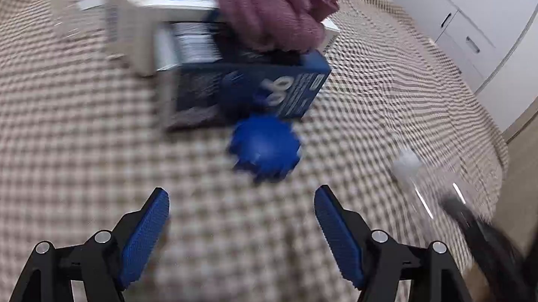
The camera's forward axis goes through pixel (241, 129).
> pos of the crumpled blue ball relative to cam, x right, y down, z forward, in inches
(0.6, 0.5, 6.0)
